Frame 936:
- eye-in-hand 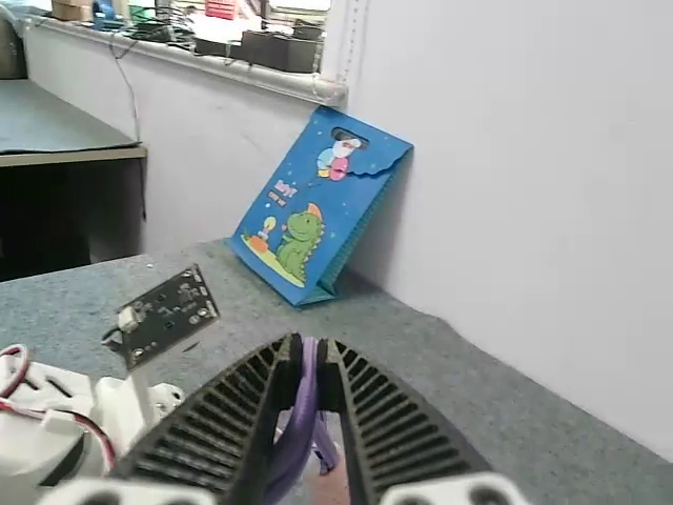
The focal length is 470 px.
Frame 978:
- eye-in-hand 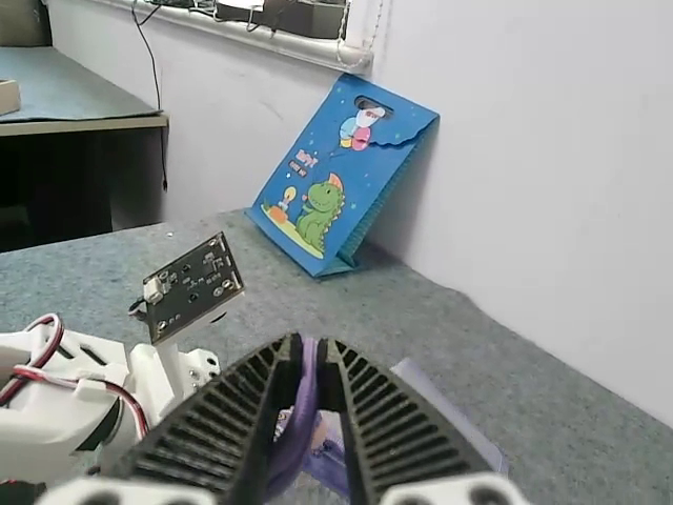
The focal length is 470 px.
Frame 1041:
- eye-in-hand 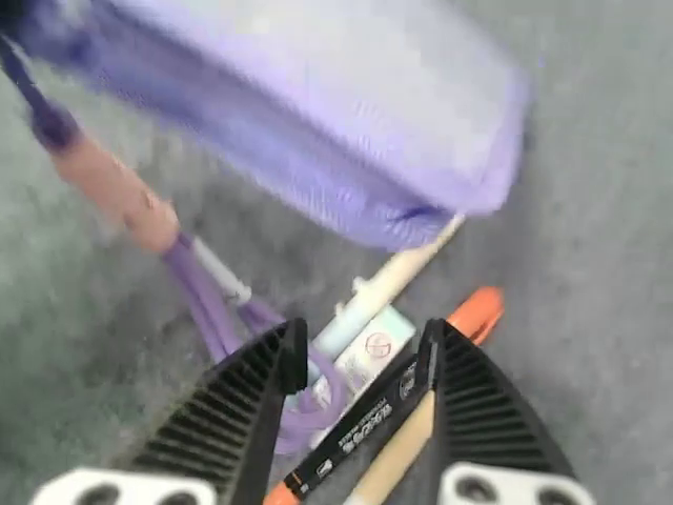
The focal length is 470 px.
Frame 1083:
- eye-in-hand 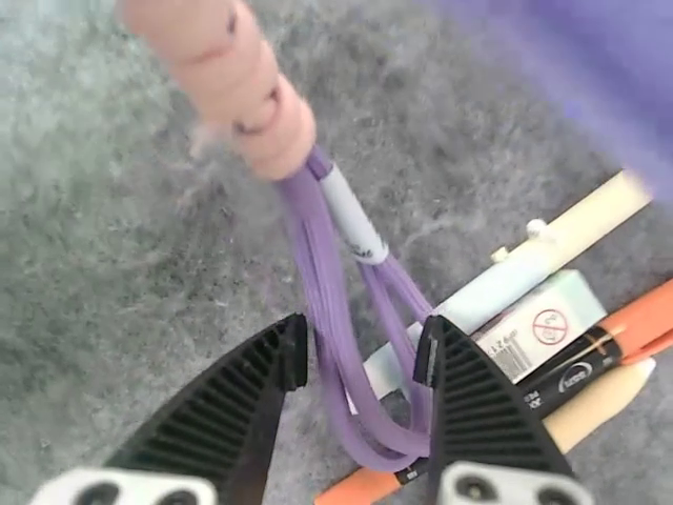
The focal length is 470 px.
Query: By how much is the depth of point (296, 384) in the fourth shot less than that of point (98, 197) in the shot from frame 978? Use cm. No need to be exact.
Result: 117
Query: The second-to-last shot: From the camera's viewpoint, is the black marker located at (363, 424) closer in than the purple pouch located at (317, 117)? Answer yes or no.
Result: no
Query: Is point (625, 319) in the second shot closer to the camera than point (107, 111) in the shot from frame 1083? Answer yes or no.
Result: no
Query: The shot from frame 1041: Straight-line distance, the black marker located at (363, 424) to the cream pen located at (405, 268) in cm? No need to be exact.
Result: 7
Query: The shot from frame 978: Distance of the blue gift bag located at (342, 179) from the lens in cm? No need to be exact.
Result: 69
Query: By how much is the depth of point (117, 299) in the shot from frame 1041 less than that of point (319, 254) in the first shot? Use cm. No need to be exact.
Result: 45
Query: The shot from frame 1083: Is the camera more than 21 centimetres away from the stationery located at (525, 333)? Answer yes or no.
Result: no
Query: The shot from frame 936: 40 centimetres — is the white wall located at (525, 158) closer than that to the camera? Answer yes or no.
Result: no
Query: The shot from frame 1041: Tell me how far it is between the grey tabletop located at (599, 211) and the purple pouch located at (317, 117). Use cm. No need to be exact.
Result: 20
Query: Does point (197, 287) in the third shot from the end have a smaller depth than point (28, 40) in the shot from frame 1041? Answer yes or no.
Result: no
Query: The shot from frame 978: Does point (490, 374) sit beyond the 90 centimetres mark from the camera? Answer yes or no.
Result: no
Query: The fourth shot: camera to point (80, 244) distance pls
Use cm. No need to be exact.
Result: 14
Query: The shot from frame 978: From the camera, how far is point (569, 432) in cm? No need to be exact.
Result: 46
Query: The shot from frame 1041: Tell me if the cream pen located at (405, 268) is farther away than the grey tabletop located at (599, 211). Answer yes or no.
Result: no
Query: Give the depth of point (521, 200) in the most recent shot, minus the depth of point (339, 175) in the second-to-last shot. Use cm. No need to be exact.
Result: 3
